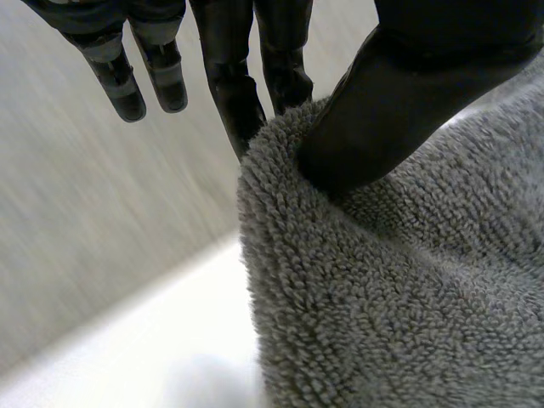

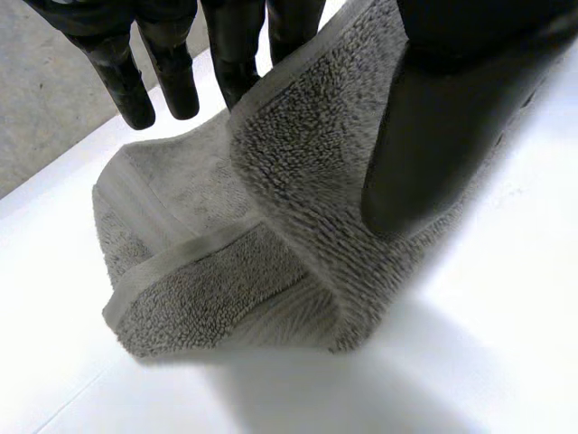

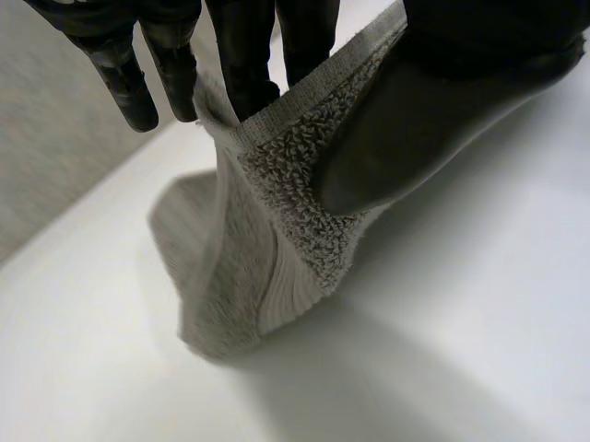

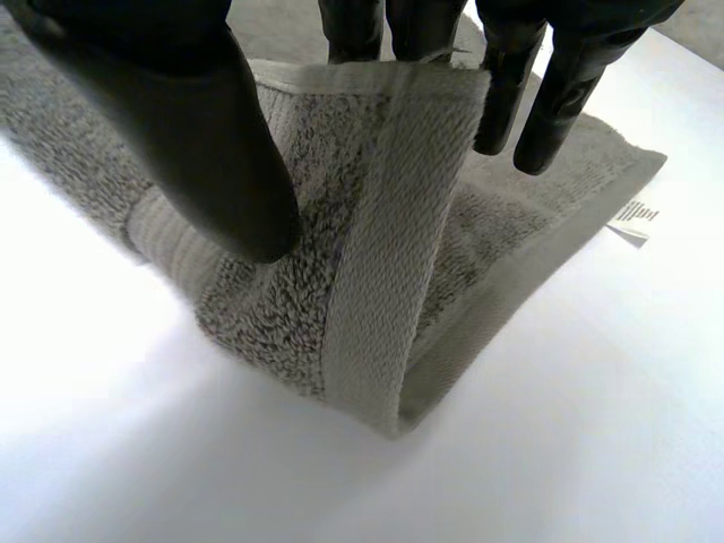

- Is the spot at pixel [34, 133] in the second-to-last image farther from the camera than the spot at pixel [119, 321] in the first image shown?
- Yes
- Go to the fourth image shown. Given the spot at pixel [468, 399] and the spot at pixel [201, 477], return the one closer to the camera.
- The spot at pixel [201, 477]
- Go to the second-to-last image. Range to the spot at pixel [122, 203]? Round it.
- 0.60m
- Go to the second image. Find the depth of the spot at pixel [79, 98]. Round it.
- 0.61m
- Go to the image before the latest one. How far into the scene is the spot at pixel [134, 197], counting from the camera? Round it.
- 0.60m
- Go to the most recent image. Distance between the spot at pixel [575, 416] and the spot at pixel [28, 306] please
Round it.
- 0.27m
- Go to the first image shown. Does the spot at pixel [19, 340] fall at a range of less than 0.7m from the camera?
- Yes
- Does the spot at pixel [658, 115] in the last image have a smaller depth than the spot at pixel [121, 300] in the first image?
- Yes
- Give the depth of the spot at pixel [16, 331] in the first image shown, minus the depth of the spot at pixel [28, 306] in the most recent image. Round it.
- 0.26m
